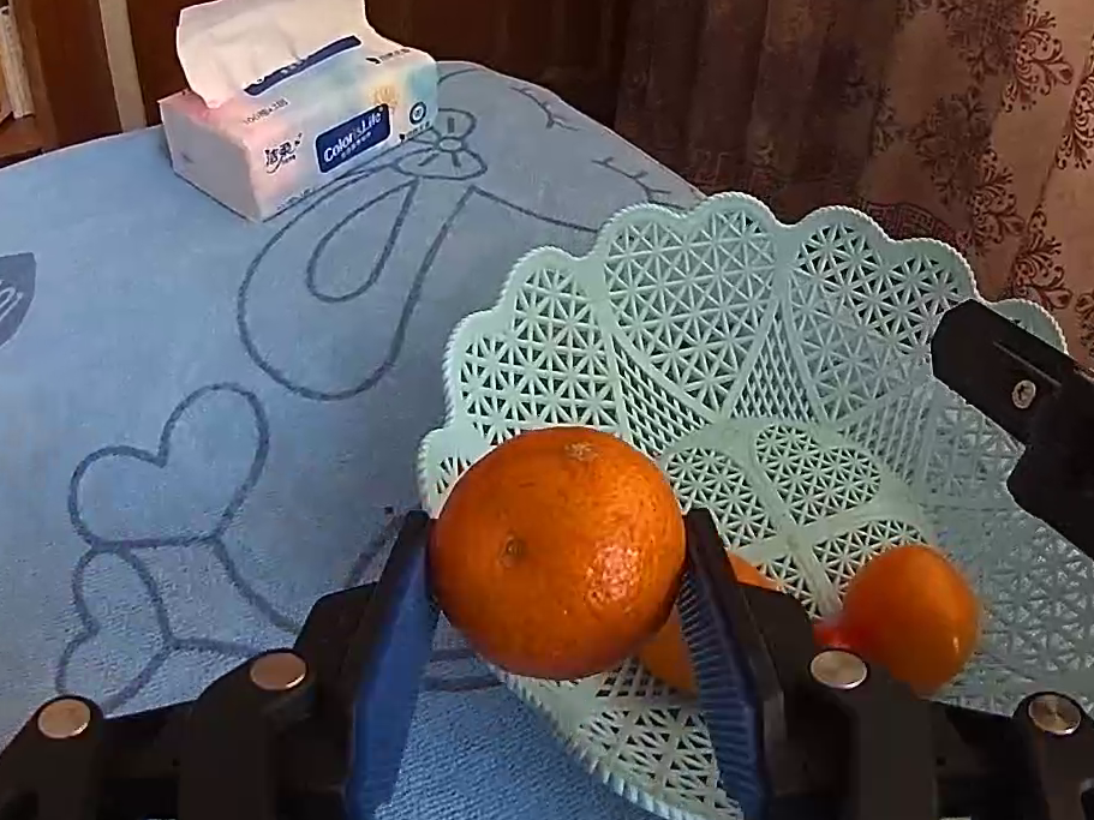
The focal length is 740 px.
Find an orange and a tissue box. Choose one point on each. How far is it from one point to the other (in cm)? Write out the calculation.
Orange: pixel (561, 537), depth ≈ 10.1 cm
Tissue box: pixel (314, 120), depth ≈ 33.3 cm
Offset across the image ≈ 17.8 cm
Depth offset = 33.3 − 10.1 = 23.2 cm
Distance = √(offset across the image² + depth offset²) = √(17.8² + 23.2²) = 29.2 cm
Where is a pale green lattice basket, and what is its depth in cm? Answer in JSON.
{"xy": [754, 353], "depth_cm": 26.3}
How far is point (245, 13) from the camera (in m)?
0.311
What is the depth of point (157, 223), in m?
0.328
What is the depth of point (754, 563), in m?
0.210
